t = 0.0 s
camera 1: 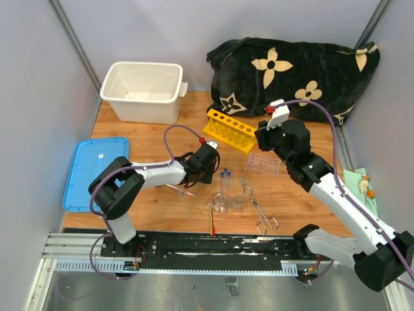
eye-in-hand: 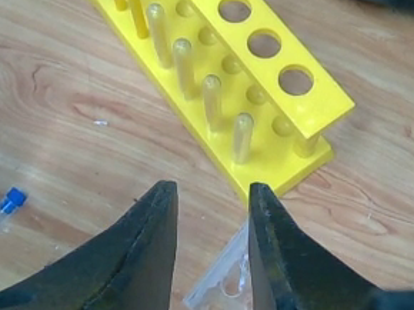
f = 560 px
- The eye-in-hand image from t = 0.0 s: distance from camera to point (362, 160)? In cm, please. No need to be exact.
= 42
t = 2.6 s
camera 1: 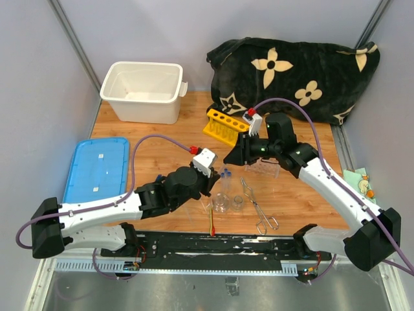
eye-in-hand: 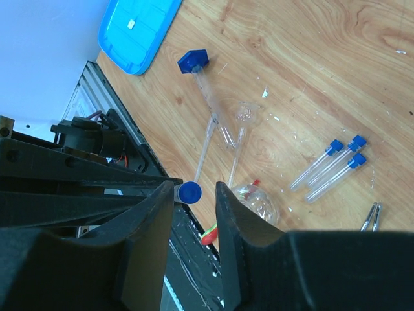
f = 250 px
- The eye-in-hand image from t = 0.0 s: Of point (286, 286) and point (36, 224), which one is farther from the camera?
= point (36, 224)
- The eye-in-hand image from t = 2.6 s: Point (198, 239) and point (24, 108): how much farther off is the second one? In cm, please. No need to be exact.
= 28
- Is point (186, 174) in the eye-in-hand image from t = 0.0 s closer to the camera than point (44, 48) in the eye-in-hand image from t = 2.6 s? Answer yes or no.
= Yes.
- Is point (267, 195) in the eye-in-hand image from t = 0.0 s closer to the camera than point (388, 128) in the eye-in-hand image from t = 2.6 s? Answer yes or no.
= Yes.
